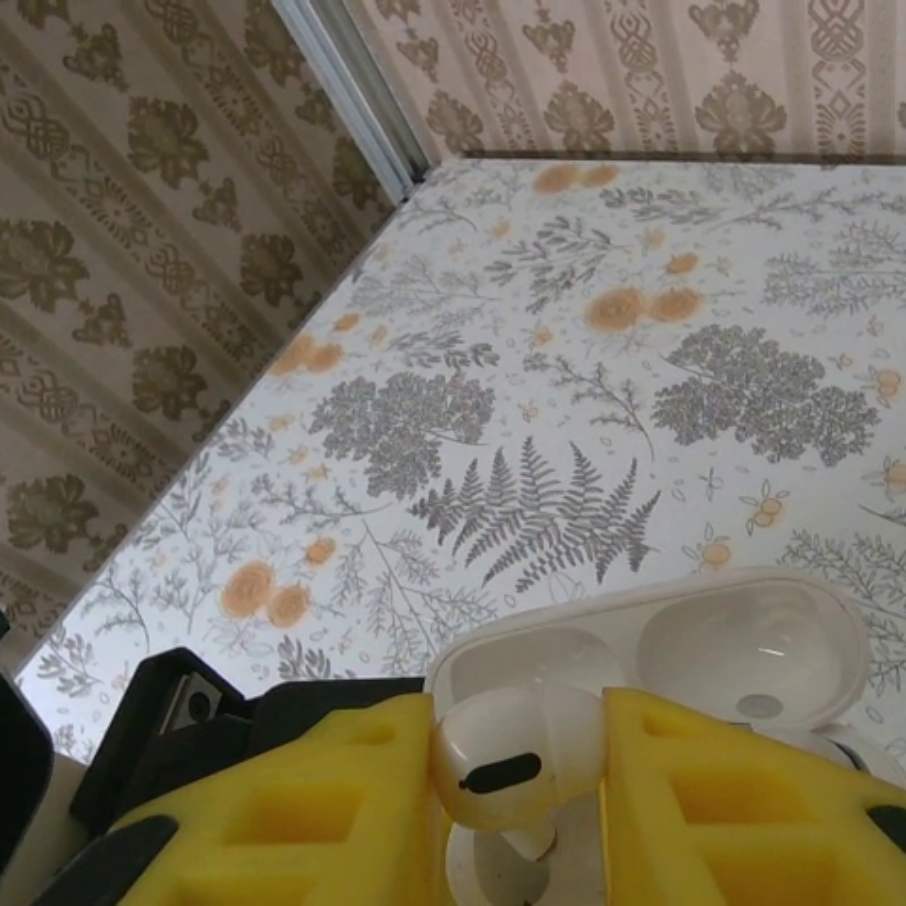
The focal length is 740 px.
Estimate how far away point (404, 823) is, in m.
0.067
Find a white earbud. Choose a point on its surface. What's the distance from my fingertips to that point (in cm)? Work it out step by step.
Where the fingertips would meet: pixel (518, 733), depth ≈ 9.3 cm
White earbud: pixel (501, 725), depth ≈ 8.5 cm
Ahead = object depth - fingertip depth = 8.5 - 9.3 = -0.8 cm
Right of the fingertips ≈ -0.2 cm
Down from the fingertips ≈ -0.4 cm
Distance = √(ahead² + right² + down²) = √((-0.8)² + (-0.2)² + (-0.4)²) = 0.9 cm
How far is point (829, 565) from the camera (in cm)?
34.4
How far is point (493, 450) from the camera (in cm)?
46.9
